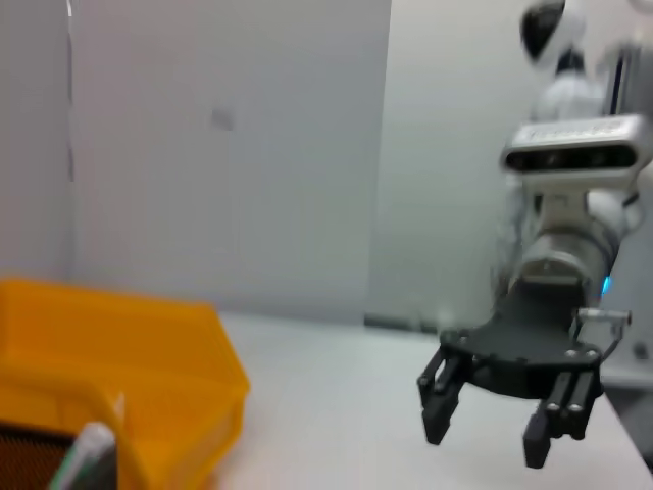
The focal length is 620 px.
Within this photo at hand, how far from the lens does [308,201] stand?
2.571 ft

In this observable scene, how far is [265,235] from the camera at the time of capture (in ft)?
2.61

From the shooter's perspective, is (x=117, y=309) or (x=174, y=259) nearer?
(x=117, y=309)

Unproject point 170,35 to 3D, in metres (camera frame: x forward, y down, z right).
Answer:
(0.753, -0.255, -0.179)

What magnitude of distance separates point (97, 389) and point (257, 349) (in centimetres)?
36.5

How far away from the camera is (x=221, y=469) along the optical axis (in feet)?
1.52

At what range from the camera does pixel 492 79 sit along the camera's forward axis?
2.37 metres

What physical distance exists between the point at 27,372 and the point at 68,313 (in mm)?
137

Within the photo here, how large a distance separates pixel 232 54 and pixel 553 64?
1.49 m

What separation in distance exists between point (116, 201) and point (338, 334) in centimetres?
32.9

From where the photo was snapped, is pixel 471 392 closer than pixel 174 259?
Yes

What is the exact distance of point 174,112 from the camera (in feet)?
2.53

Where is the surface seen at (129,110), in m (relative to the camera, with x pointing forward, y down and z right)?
(0.773, -0.169, -0.235)

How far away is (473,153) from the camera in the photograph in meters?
2.43

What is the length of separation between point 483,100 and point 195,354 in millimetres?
2154

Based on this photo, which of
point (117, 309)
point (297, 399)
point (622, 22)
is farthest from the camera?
point (622, 22)

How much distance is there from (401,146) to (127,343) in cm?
207.8

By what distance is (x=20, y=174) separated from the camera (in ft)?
2.21

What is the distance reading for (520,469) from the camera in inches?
19.27

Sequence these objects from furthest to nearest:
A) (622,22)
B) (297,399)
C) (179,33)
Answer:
1. (622,22)
2. (179,33)
3. (297,399)

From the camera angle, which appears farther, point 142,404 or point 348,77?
point 348,77

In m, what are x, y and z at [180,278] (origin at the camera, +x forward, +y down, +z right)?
(0.814, 0.040, -0.182)

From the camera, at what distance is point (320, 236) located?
79.2 cm
